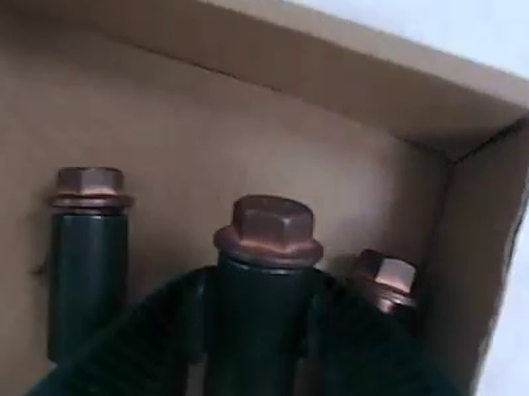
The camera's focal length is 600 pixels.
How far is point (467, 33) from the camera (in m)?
0.17
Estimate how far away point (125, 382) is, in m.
0.09
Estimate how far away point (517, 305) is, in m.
0.16
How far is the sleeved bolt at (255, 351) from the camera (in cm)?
12.1
